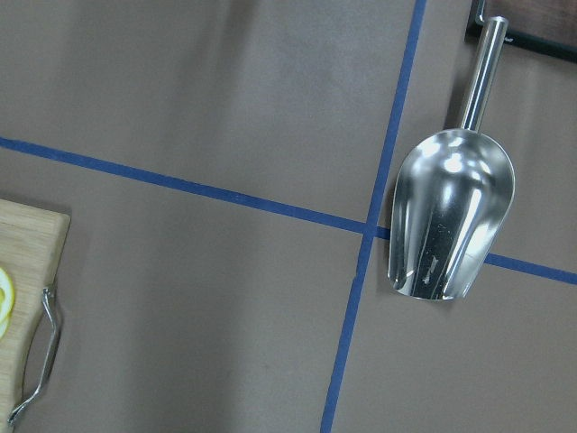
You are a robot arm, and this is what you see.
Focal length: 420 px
camera range to the point at (253, 409) ... 36 cm.
estimated 3D distance, the point at (77, 190) to the point at (386, 259) ... 28 cm.
the point at (263, 126) depth (from camera) ... 38 cm.
